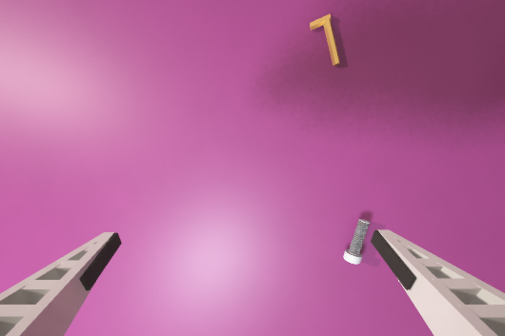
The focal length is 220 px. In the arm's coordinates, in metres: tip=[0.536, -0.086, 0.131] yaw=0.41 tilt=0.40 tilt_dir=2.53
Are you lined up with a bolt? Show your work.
Bolt: pixel (356, 243)
Going straight down, the gripper lands at: (268, 193)
Offset right in the image ≈ 0.069 m
Offset up in the image ≈ -0.035 m
Image right, in the arm's axes = (cos(yaw), sin(yaw)) = (cos(0.41), sin(0.41)) = (0.917, 0.399)
Image up, in the arm's axes = (-sin(yaw), cos(yaw)) = (-0.399, 0.917)
Move = offset right × image right + offset up × image up = 0.069 × (0.917, 0.399) + (-0.035) × (-0.399, 0.917) = (0.077, -0.005) m
New position = tip + move = (0.536, -0.086) + (0.077, -0.005) = (0.613, -0.091) m
Distance to move = √(0.077² + (-0.005)²) = 0.077 m
Lined up (within 0.02 m)? 0.077 ≥ 0.02, so no
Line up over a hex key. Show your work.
Hex key: pixel (329, 36)
Going straight down, the gripper lands at: (268, 193)
Offset right in the image ≈ 0.040 m
Offset up in the image ≈ 0.110 m
Image right, in the arm's axes = (cos(yaw), sin(yaw)) = (cos(0.41), sin(0.41)) = (0.917, 0.399)
Image up, in the arm's axes = (-sin(yaw), cos(yaw)) = (-0.399, 0.917)
Move = offset right × image right + offset up × image up = 0.040 × (0.917, 0.399) + 0.110 × (-0.399, 0.917) = (-0.007, 0.117) m
New position = tip + move = (0.536, -0.086) + (-0.007, 0.117) = (0.529, 0.031) m
Distance to move = √((-0.007)² + 0.117²) = 0.117 m
Already lined up (within 0.02 m)? 0.117 ≥ 0.02, so no
